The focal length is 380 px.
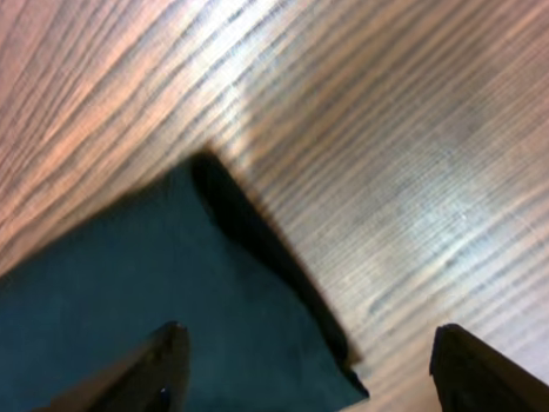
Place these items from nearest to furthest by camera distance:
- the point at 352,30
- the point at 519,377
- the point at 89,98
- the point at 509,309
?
the point at 519,377
the point at 352,30
the point at 89,98
the point at 509,309

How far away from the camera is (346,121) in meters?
0.157

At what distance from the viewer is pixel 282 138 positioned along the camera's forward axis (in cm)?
16.3

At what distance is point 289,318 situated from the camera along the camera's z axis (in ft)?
0.668

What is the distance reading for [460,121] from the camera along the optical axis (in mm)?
151

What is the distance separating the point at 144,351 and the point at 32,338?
0.624 feet

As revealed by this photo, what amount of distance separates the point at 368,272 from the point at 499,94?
99mm

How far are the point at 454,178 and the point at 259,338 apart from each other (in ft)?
0.431

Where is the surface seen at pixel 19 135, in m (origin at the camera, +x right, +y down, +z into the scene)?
(-0.110, -0.031, 0.176)

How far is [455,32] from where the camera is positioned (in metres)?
0.138

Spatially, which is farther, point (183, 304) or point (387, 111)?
point (183, 304)

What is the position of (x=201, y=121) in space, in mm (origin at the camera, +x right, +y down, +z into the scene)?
(-30, -35, 164)

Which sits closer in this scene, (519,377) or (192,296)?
(519,377)

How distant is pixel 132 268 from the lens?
0.200 metres

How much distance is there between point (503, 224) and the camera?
168 mm

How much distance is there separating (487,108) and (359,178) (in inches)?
2.35

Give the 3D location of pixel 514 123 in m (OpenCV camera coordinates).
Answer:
(0.100, -0.035, 0.149)

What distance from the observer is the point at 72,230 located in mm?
194

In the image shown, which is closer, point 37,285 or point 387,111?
point 387,111

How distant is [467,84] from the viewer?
0.475ft

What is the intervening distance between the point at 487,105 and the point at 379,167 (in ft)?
0.165

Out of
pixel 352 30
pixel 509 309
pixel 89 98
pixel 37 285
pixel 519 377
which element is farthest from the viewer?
pixel 37 285

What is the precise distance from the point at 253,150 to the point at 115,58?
6.5 centimetres
